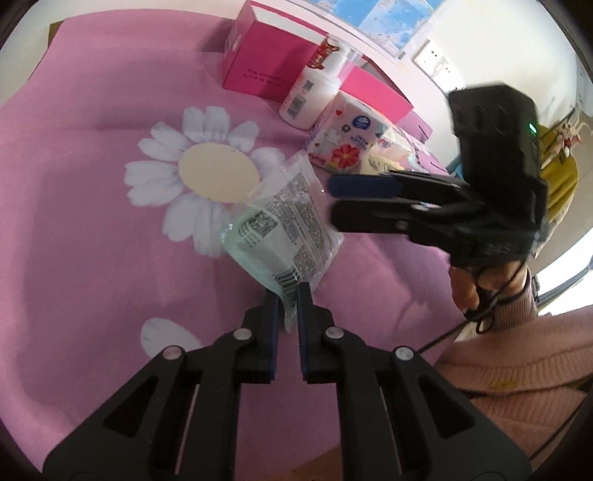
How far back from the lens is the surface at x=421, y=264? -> 22.9 cm.
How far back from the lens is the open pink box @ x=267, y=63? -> 20.4 cm.
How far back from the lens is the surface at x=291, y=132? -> 23.2 cm.
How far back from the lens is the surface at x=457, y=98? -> 10.6 cm.
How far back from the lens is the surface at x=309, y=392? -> 10.9 cm.
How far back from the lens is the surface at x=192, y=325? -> 10.1 cm.
